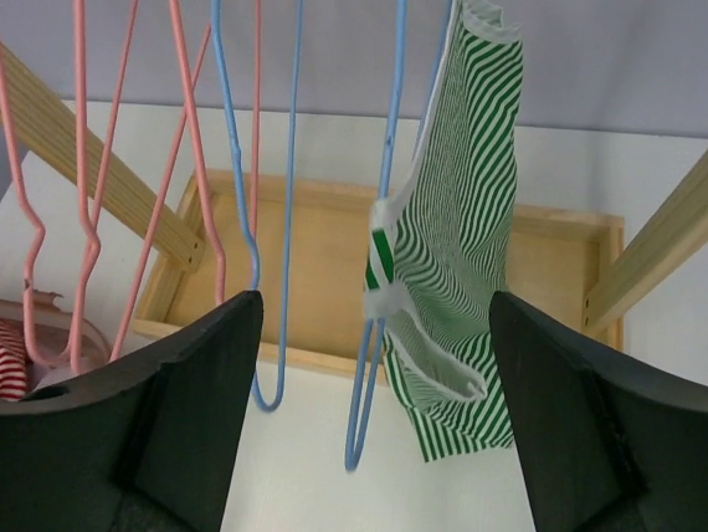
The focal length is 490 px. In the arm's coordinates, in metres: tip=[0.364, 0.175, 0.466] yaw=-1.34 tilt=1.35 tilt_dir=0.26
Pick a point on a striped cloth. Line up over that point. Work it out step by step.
Striped cloth: pixel (440, 231)
Spot straight below the gripper: (427, 440)
Error right in the picture ≈ 0.024 m
Error up in the picture ≈ 0.077 m
Picture right, in the arm's axes = (cos(yaw), sin(yaw)) = (cos(-1.34), sin(-1.34)) = (0.229, -0.973)
Picture up, in the arm's axes = (-sin(yaw), cos(yaw)) = (0.973, 0.229)
Move = error right * picture right + error up * picture up = 0.024 * (0.229, -0.973) + 0.077 * (0.973, 0.229) = (0.080, -0.006) m
New position = tip + move = (0.364, 0.175) + (0.080, -0.006) = (0.444, 0.169) m
Distance to move = sqrt(0.080^2 + (-0.006)^2) = 0.080 m
Already lined up (within 0.02 m)? 0.080 >= 0.02, so no
